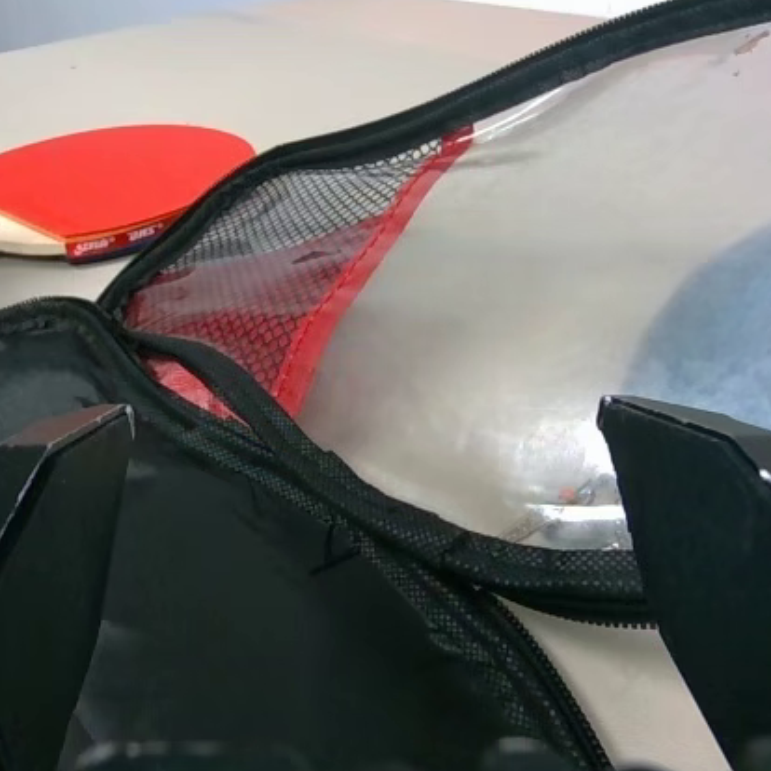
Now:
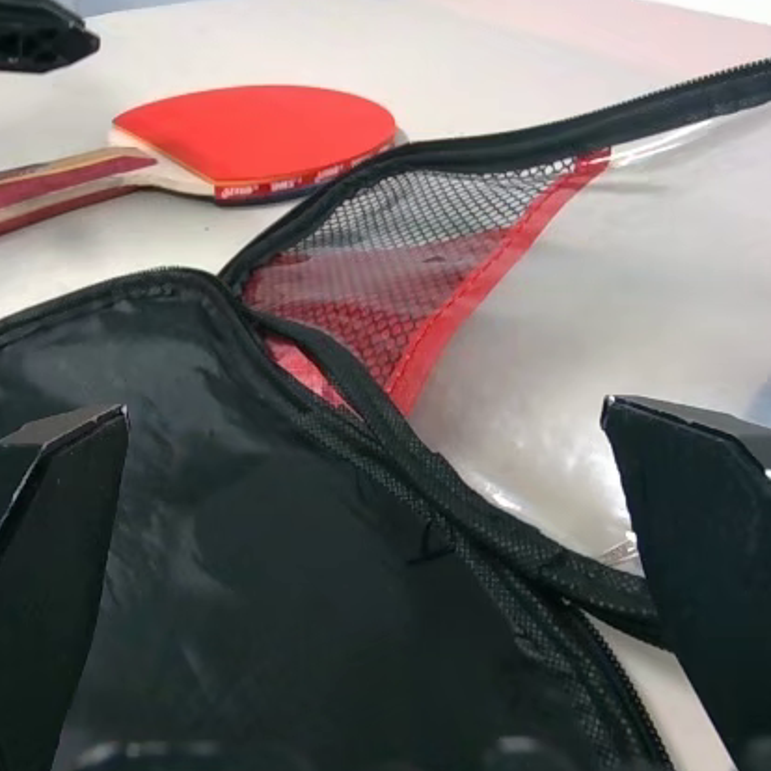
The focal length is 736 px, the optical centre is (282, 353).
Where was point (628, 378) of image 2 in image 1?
[511, 348]
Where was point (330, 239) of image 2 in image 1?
[210, 251]
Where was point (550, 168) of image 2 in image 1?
[417, 152]
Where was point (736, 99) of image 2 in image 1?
[582, 64]
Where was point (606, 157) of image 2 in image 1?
[469, 135]
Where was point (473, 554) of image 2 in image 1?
[377, 551]
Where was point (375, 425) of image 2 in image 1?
[263, 432]
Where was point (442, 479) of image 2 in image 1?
[336, 478]
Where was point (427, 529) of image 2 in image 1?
[329, 534]
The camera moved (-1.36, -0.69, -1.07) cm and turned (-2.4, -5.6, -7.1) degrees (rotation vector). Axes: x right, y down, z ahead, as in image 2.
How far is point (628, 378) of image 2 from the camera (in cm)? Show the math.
Match in image 1: (511, 348)
Lens distortion: small
Without the rotation = (511, 348) rotated by (2.4, 5.6, 7.1) degrees = (593, 350)
Shift in x = 593 - 628 = -35 px
Pixels from centre = 593 - 282 = 311 px
Depth = (focal length * move right - pixels from centre * move ahead) / shift = (736 * (-1.36) - 311 * (-1.07)) / (-35) = (-1000.96 - (-332.77)) / (-35) = -668.19 / (-35) = 19.1 cm
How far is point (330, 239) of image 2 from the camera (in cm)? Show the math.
Match in image 1: (210, 251)
Lens distortion: small
Without the rotation = (210, 251) rotated by (2.4, 5.6, 7.1) degrees = (297, 216)
Shift in x = 297 - 330 = -33 px
Pixels from centre = 297 - 282 = 15 px
Depth = (focal length * move right - pixels from centre * move ahead) / shift = (736 * (-1.36) - 15 * (-1.07)) / (-33) = (-1000.96 - (-16.05)) / (-33) = -984.91 / (-33) = 29.8 cm
